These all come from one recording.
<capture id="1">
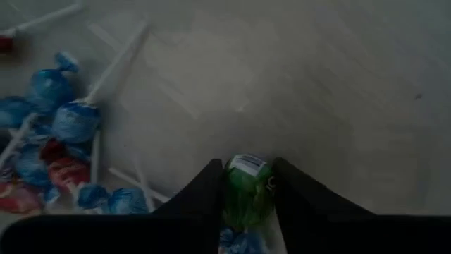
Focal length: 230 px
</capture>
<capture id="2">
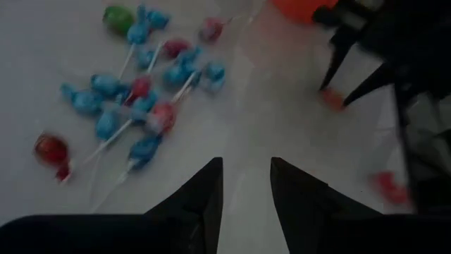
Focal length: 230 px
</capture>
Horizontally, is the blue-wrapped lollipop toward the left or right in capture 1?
left
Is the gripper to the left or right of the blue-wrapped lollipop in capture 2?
right
